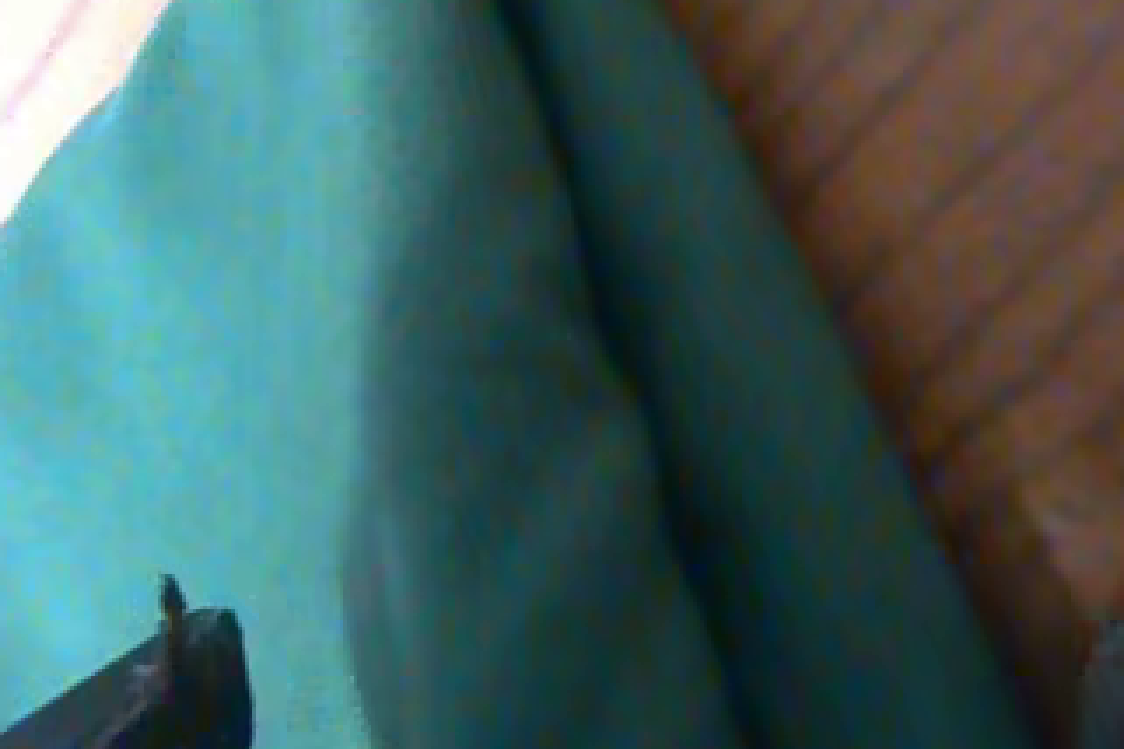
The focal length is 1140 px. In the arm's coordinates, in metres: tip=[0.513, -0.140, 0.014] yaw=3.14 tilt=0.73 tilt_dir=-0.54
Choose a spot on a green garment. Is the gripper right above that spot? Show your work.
Green garment: pixel (558, 390)
Going straight down, the gripper lands at: (666, 709)
Offset right in the picture ≈ -0.011 m
Offset up in the picture ≈ 0.026 m
Picture right, in the arm's axes = (cos(yaw), sin(yaw)) = (cos(3.14), sin(3.14)) = (-1.000, 0.002)
Picture up, in the arm's axes = (-sin(yaw), cos(yaw)) = (-0.002, -1.000)
Move = offset right × picture right + offset up × picture up = -0.011 × (-1.000, 0.002) + 0.026 × (-0.002, -1.000) = (0.011, -0.026) m
New position = tip + move = (0.513, -0.140) + (0.011, -0.026) = (0.524, -0.166) m
Distance to move = √(0.011² + (-0.026)²) = 0.028 m
Lined up (within 0.02 m)? 0.028 ≥ 0.02, so no
